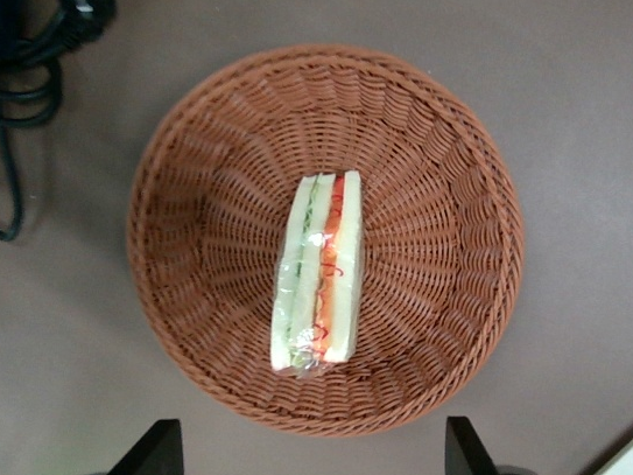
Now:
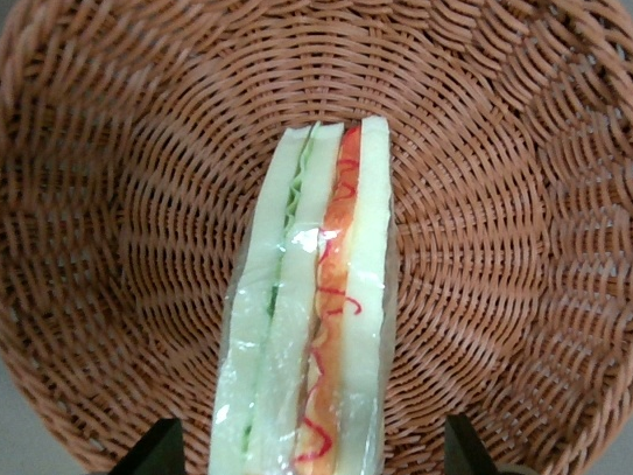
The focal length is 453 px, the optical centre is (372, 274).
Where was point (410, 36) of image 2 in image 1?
[373, 122]
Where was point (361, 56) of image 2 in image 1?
[346, 134]
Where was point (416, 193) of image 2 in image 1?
[378, 212]
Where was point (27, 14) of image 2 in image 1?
[169, 124]
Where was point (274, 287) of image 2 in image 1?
[299, 263]
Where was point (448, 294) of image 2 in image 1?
[399, 271]
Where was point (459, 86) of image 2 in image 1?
[402, 150]
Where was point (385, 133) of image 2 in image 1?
[357, 181]
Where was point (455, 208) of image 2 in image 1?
[401, 220]
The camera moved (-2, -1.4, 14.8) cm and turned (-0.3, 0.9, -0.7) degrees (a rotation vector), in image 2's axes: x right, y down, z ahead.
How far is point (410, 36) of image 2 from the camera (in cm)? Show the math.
Match in image 1: (373, 122)
Lens distortion: small
With the camera's turn undone = (373, 122) rotated by (0.3, -0.9, 0.7) degrees = (368, 119)
Parallax in y = 119 - 36 = 83 px
Pixels from centre = 119 - 274 = -155 px
Depth = (focal length * move down - pixels from centre * move ahead) / parallax = (453 * (-1.4) - (-155) * 14.8) / 83 = (-634.2 - (-2294)) / 83 = 1659.8 / 83 = 20.0 cm
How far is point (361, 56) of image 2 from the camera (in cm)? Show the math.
Match in image 1: (346, 134)
Lens distortion: small
With the camera's turn undone = (346, 134) rotated by (0.3, -0.9, 0.7) degrees = (341, 131)
Parallax in y = 131 - 56 = 75 px
Pixels from centre = 131 - 274 = -143 px
Depth = (focal length * move down - pixels from centre * move ahead) / parallax = (453 * (-1.4) - (-143) * 14.8) / 75 = (-634.2 - (-2116.4)) / 75 = 1482.2 / 75 = 19.8 cm
